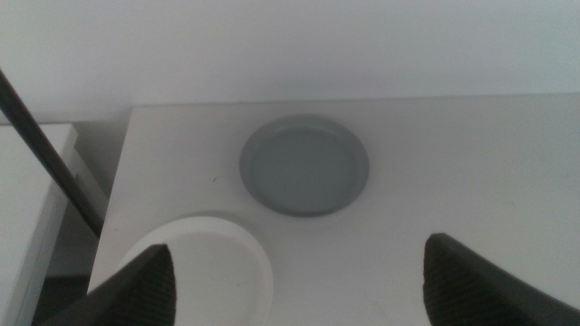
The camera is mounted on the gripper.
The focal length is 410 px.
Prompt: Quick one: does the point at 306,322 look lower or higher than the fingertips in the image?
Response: The point at 306,322 is lower in the image.

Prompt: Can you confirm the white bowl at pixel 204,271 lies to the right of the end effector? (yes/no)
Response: No

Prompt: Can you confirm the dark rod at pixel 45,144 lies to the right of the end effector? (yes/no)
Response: No

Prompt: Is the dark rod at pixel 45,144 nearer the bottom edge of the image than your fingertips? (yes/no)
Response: No.

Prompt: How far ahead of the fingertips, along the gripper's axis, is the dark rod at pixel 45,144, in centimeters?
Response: I'd say 31.0 cm.

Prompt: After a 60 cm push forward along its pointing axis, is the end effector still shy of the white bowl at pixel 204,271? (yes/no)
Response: No

